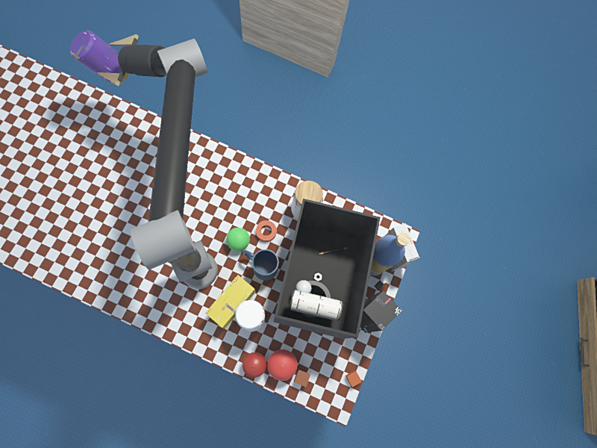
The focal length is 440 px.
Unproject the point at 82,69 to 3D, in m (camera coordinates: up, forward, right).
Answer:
(0.846, 2.416, -1.187)

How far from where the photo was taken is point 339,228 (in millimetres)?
1261

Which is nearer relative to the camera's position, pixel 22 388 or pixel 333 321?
pixel 333 321

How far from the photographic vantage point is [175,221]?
74.5 centimetres

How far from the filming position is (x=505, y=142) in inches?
97.23

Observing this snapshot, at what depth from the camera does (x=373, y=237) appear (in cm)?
109.8

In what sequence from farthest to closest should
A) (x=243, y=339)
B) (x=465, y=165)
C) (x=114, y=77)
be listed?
(x=465, y=165) → (x=243, y=339) → (x=114, y=77)

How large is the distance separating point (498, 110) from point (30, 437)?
2.871 meters

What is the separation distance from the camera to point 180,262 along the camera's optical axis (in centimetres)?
88.2

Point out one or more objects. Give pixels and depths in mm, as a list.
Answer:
- box [378,312]: 1069 mm
- block [301,378]: 1165 mm
- mug [263,263]: 1270 mm
- can [316,305]: 1127 mm

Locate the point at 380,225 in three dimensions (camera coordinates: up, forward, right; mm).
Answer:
(-3, 1329, 249)

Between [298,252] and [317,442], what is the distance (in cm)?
115.5

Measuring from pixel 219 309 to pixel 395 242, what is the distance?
486mm

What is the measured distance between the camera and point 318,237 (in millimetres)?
1302

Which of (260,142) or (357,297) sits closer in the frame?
(357,297)

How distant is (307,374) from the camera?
1.169 m

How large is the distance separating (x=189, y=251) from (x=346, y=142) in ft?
5.807

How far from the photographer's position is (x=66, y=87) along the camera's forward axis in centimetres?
138.1
